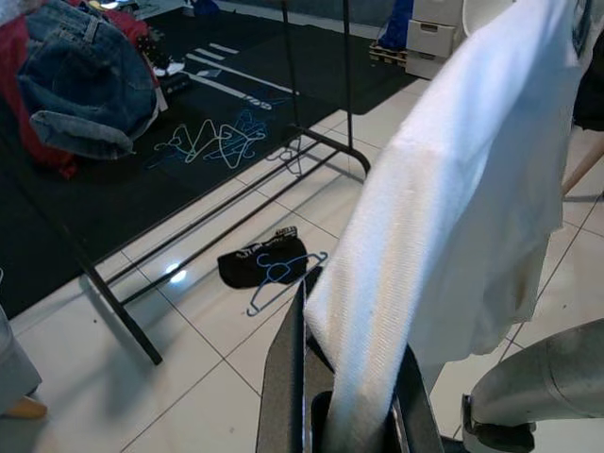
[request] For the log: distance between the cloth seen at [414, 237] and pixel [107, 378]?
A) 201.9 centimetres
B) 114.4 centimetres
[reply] B
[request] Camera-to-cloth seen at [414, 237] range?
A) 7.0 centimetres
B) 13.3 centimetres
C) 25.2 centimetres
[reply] A
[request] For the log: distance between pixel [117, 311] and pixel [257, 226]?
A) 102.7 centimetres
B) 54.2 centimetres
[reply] B
